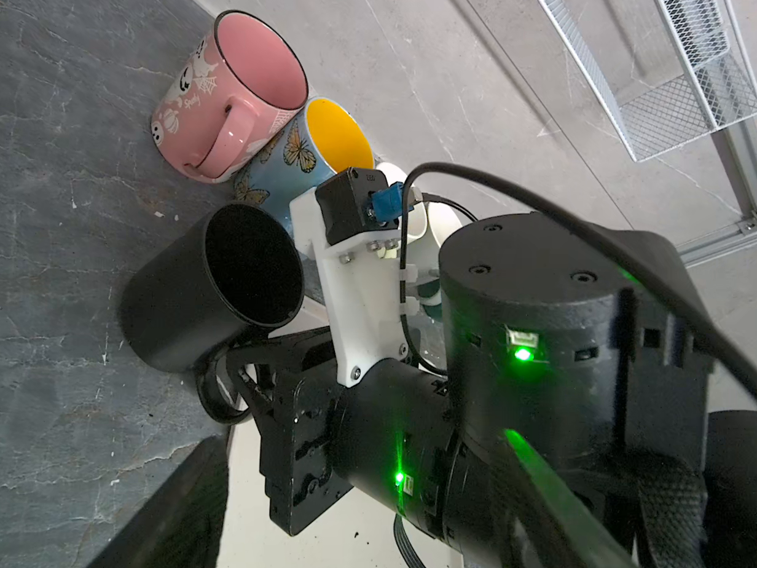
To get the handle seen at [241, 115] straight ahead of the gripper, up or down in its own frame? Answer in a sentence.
For pointing at the handle seen at [241, 115], the required vertical shift in the gripper's frame is up.
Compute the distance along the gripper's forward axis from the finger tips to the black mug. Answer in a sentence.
The approach depth from the fingertips to the black mug is about 5.0 inches.
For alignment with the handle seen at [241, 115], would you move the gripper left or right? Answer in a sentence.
To bring the tool in line with the handle seen at [241, 115], nudge it left.
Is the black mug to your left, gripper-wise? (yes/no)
yes
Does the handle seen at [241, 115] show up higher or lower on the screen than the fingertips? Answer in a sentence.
In the image, the handle seen at [241, 115] appears higher than the fingertips.
